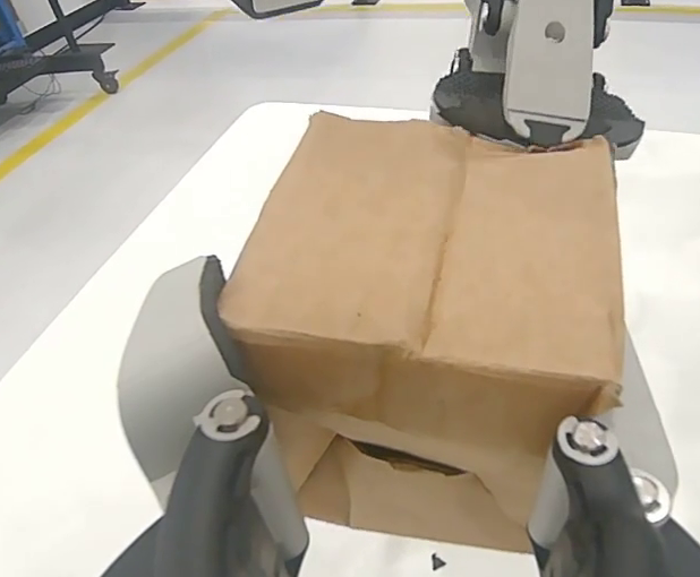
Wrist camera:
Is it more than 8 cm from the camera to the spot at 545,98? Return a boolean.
True
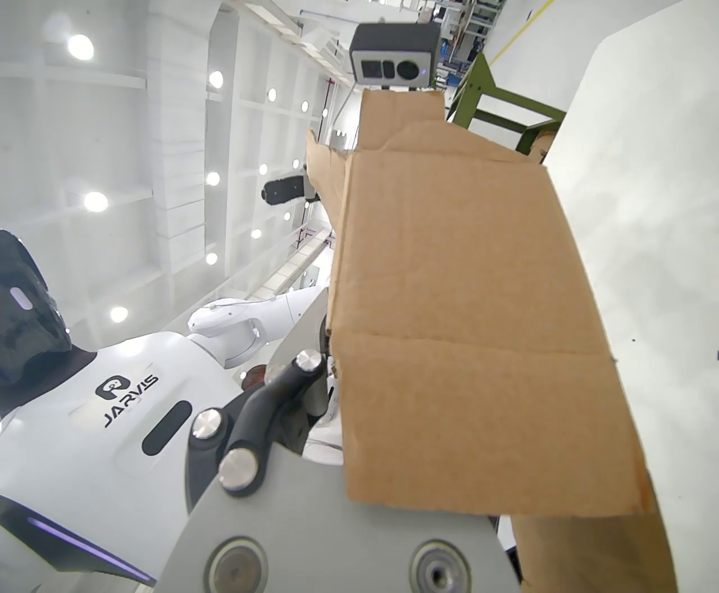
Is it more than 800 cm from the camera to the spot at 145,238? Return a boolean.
False
